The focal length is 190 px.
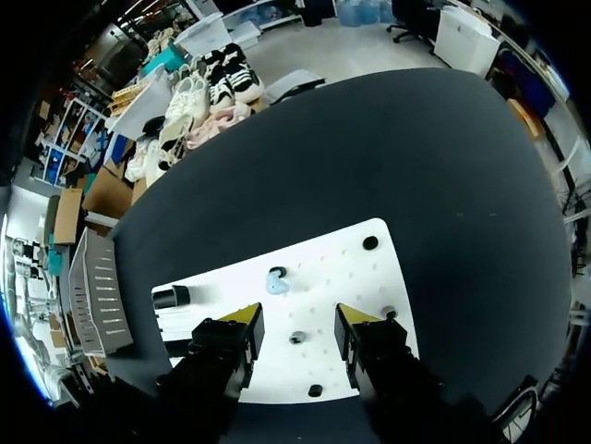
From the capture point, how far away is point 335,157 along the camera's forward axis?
0.601 feet

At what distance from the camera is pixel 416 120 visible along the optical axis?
169 mm

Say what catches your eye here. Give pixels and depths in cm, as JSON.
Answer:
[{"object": "small pale-blue earbud", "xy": [275, 280], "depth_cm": 13.6}, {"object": "white perforated board", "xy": [355, 272], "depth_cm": 15.4}]

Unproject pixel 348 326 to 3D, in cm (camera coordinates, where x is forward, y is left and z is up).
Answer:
(8.6, -2.4, -4.6)

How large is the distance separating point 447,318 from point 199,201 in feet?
0.983

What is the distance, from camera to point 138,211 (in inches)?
10.06

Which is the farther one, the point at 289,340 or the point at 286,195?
the point at 286,195

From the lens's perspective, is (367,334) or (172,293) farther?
(172,293)

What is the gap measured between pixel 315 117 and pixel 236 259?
181mm

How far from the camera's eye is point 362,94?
7.49 inches

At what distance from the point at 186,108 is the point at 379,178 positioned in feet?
2.474

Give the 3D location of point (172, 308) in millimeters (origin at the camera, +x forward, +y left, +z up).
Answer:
(194, 161, -96)

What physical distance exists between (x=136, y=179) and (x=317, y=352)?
38.39 inches

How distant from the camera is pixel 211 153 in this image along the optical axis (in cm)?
22.6

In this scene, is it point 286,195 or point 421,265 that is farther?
point 286,195

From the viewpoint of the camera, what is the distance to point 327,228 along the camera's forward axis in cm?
17.3

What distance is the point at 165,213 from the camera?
23.1 centimetres

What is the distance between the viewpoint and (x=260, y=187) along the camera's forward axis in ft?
0.646
